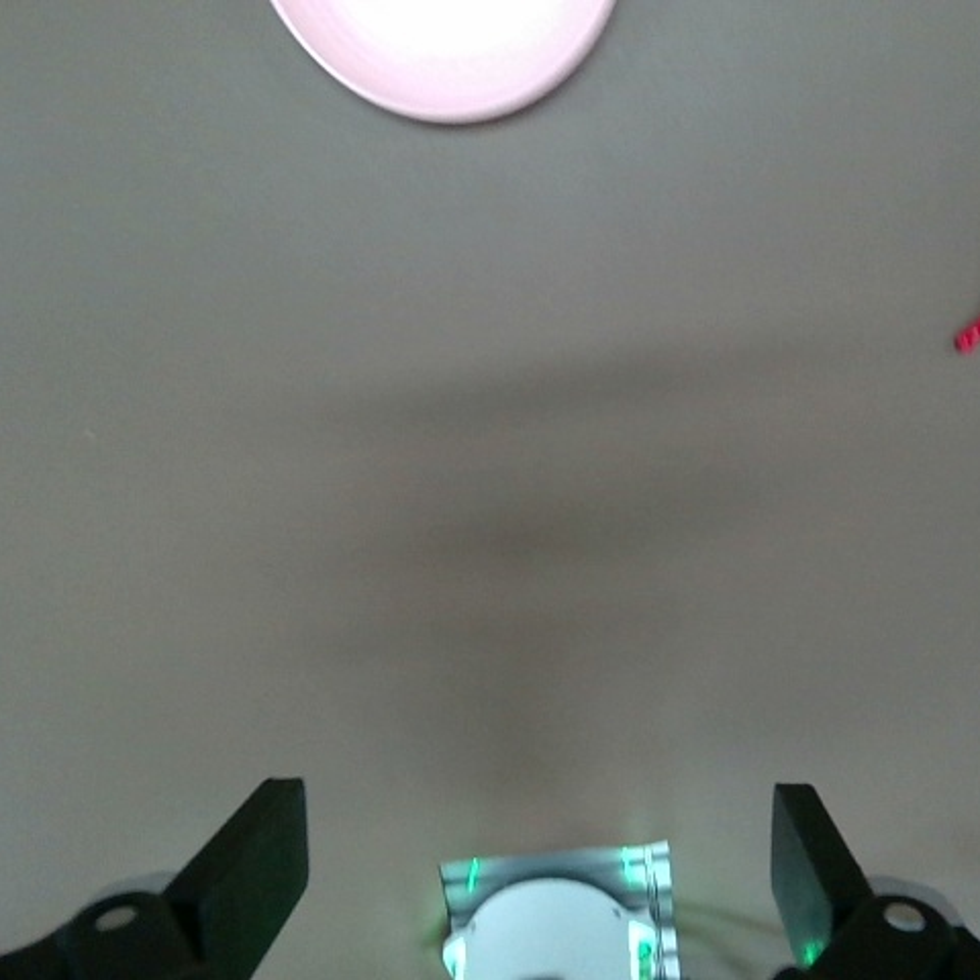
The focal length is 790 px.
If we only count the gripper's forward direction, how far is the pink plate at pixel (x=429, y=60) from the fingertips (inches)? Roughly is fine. 12 inches.
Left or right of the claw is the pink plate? Left.
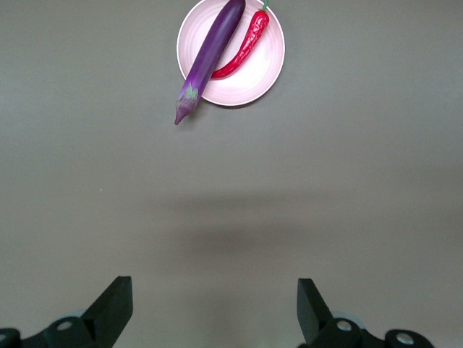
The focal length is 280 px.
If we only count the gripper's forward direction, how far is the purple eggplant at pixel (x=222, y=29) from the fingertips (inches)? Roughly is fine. 13 inches.
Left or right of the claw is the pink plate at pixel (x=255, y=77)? Right.
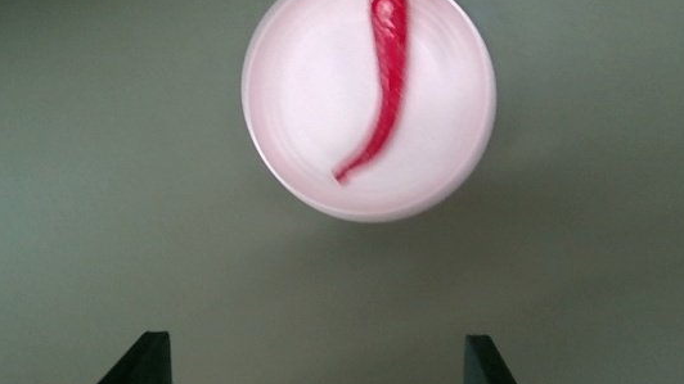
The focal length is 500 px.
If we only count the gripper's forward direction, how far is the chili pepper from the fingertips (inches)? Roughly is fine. 9 inches.
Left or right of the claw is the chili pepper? Right.
